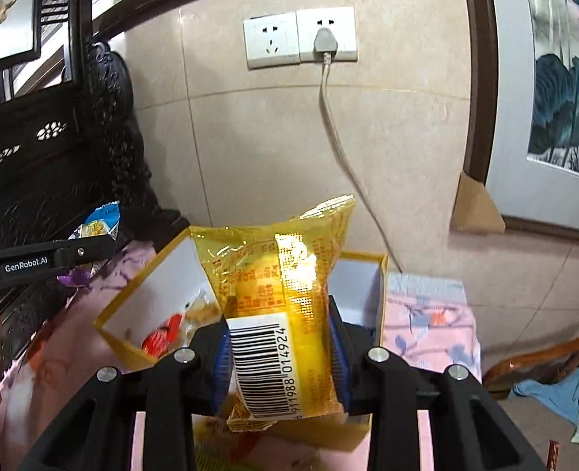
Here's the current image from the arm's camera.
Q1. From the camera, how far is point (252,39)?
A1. Approximately 33.8 centimetres

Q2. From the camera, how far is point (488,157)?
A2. Approximately 29.5 centimetres

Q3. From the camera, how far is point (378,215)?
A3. Approximately 44.4 centimetres

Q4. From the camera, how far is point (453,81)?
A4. Approximately 29.0 centimetres

